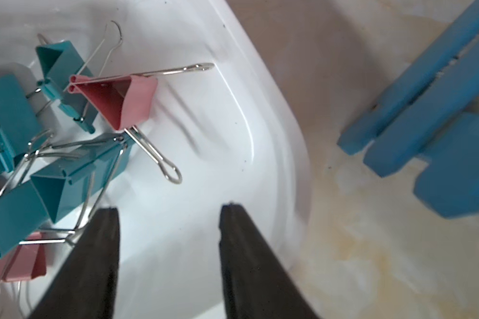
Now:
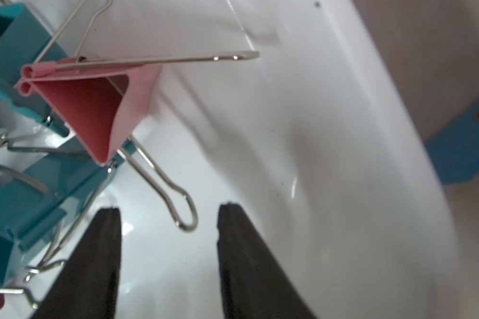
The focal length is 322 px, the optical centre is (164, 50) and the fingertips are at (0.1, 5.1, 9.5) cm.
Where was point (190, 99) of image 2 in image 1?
[177, 104]
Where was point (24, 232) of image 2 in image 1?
[72, 173]
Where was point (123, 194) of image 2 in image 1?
[132, 177]
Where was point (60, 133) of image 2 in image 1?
[89, 131]
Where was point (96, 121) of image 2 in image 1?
[114, 106]
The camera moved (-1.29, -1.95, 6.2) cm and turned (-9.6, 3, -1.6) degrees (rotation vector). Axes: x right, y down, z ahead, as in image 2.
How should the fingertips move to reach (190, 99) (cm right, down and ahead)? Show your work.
In image 1: (177, 104)
Lens distortion: small
Corrected for the turn = (177, 104) rotated by (9.6, -3, 1.6) degrees = (159, 50)
Disparity in y = 50 - 99 = -49 px
Pixels from centre = 50 - 50 = 0 px
Depth = (focal length * move down - pixels from centre * move ahead) / disparity = (322 * (-1.95) - 0 * 6.2) / (-49) = (-627.9 - 0) / (-49) = -627.9 / (-49) = 12.8 cm
Right of the camera ≈ 1.0 cm
Down from the camera ≈ 1.8 cm
Offset = (right, down, depth) - fingertips = (1.0, 1.8, 12.8) - (0.1, 5.1, 9.5) = (0.9, -3.3, 3.3) cm
Is that point where the fingertips would close? no
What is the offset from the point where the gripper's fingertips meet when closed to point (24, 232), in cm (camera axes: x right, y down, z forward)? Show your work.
In image 1: (72, 173)
Lens distortion: small
Corrected for the turn = (72, 173) rotated by (9.6, -3, 1.6) degrees = (56, 113)
Disparity in y = 113 - 232 = -119 px
Pixels from centre = 113 - 50 = 63 px
Depth = (focal length * move down - pixels from centre * move ahead) / disparity = (322 * (-1.95) - 63 * 6.2) / (-119) = (-627.9 - 390.6) / (-119) = -1018.5 / (-119) = 8.6 cm
Right of the camera ≈ -3.7 cm
Down from the camera ≈ 4.6 cm
Offset = (right, down, depth) - fingertips = (-3.7, 4.6, 8.6) - (0.1, 5.1, 9.5) = (-3.8, -0.5, -0.9) cm
Is that point where the fingertips would close? maybe
